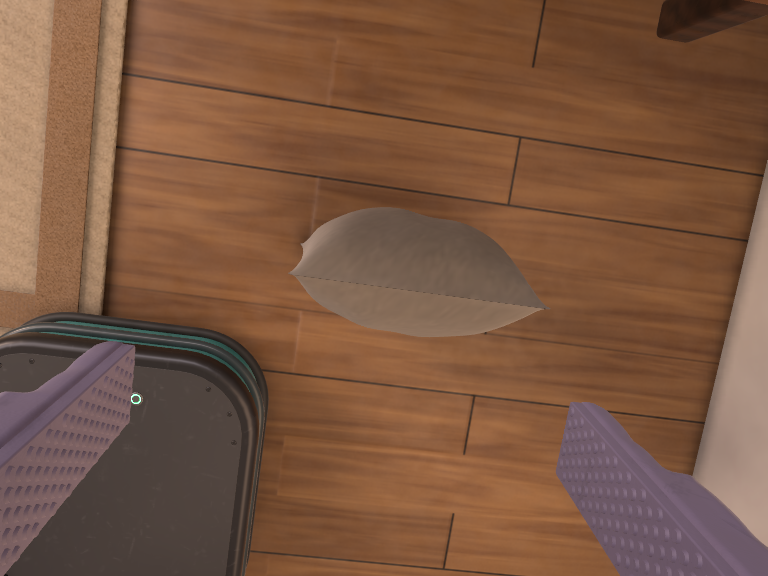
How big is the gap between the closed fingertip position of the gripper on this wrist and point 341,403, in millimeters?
1191

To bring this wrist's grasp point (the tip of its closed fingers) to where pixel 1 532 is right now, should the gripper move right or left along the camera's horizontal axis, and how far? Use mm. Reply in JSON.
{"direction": "left", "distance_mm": 60}

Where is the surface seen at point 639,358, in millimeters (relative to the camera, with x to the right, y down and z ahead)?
(525, 145, 1409)

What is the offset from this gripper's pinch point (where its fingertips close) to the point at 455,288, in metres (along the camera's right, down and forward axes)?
(0.111, -0.036, 0.768)

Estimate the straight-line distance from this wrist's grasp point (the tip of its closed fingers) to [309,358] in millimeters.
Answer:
1164

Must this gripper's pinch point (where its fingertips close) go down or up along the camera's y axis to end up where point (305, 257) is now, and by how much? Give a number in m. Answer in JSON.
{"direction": "up", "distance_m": 0.080}

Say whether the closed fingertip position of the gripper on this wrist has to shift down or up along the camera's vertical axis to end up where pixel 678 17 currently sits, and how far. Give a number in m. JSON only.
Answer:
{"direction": "up", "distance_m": 0.376}

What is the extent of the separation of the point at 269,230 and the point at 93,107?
0.376 meters

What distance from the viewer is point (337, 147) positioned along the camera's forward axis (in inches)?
50.70

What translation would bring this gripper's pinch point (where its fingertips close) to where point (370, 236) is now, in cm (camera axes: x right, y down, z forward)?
(-1.1, -11.3, 80.4)

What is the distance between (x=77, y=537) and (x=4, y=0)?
36.06 inches

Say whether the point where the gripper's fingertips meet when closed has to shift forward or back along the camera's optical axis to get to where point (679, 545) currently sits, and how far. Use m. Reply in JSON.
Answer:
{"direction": "back", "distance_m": 0.067}

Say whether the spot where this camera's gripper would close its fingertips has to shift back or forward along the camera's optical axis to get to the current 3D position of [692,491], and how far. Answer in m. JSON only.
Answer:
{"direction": "back", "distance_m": 0.051}

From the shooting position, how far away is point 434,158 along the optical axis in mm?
1305

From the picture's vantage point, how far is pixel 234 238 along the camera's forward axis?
4.276ft

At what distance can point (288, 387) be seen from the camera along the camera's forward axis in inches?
53.66

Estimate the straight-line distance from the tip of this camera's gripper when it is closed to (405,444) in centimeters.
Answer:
123.3

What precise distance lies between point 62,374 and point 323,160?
1154mm

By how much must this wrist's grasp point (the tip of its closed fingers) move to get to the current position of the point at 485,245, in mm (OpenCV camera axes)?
(166, -102, 849)

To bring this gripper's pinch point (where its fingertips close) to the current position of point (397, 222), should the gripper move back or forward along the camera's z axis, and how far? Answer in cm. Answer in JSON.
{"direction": "forward", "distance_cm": 84.2}
